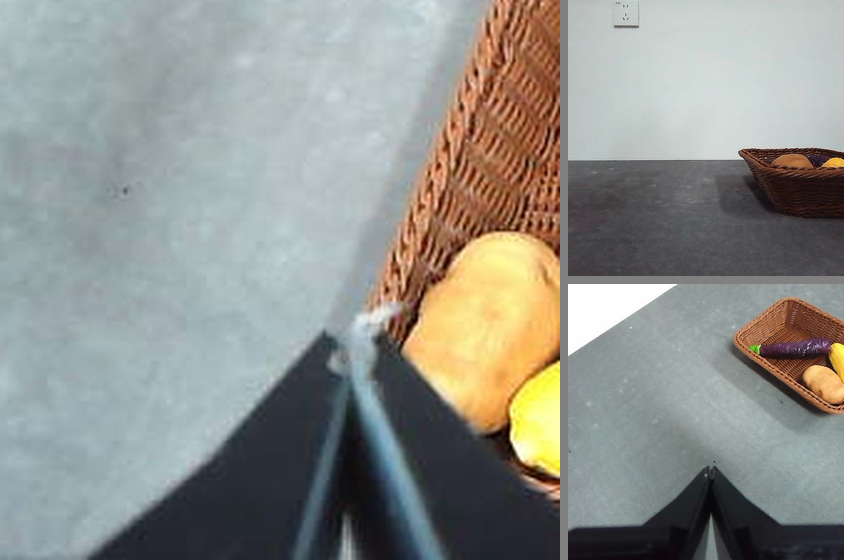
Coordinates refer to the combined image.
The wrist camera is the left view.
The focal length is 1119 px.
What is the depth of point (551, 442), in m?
0.43
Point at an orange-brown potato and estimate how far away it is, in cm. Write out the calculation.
Position in the image: (491, 321)
Edges: (441, 282), (546, 365)
Apparent span = √((546 - 441)² + (365 - 282)²) = 134 px
Physical span ≈ 5.4 cm
Distance = focal length × physical span / apparent span = 1119 × 5.4 / 134 = 45.1 cm
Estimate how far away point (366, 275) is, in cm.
56.2
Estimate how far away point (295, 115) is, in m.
0.63
